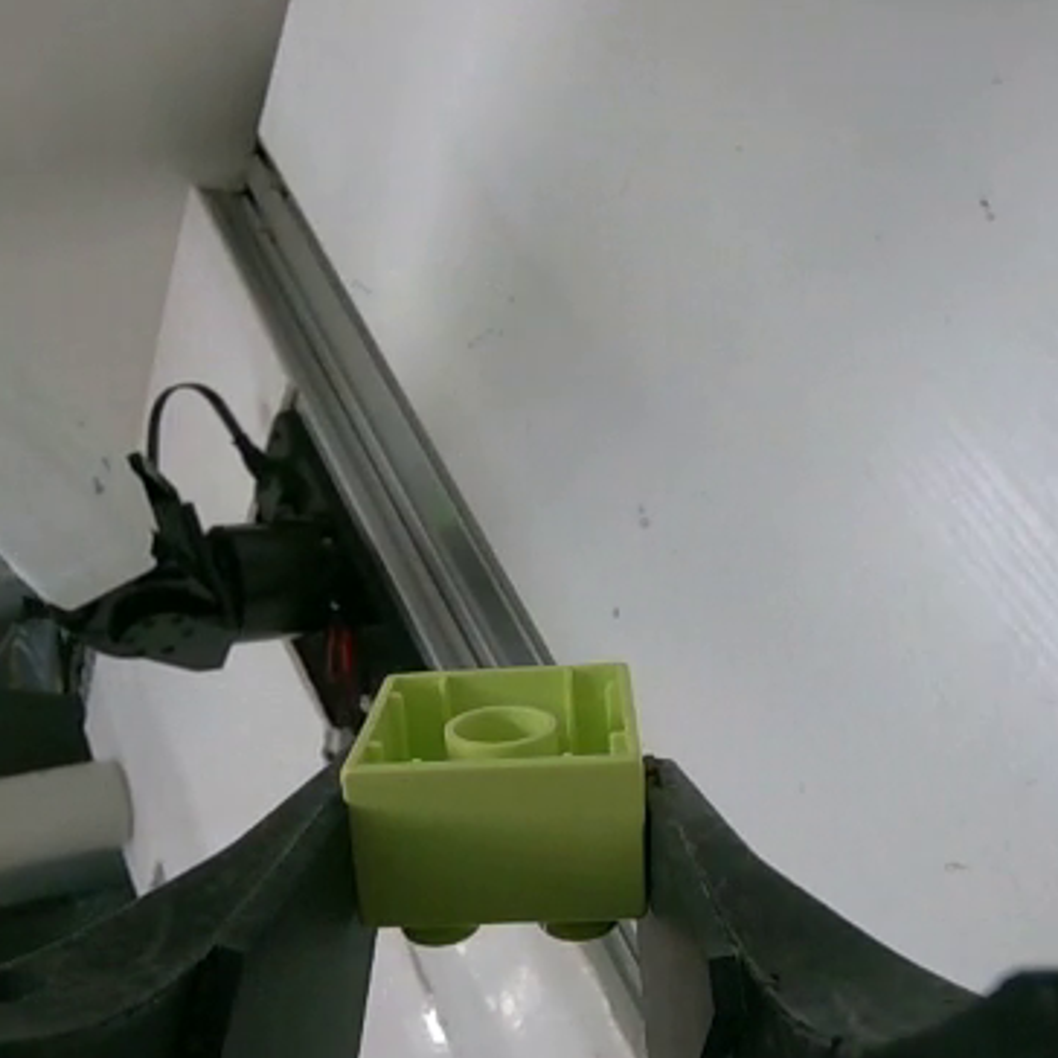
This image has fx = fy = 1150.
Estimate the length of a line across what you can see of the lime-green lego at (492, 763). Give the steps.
Physical span ~ 3.1 cm
Opposite edges: (488, 673), (501, 922)
Span in pixels = sqrt((501 - 488)**2 + (922 - 673)**2) = 249 px
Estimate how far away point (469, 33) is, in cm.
47.1
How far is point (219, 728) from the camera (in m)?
0.809
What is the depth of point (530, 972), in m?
0.500
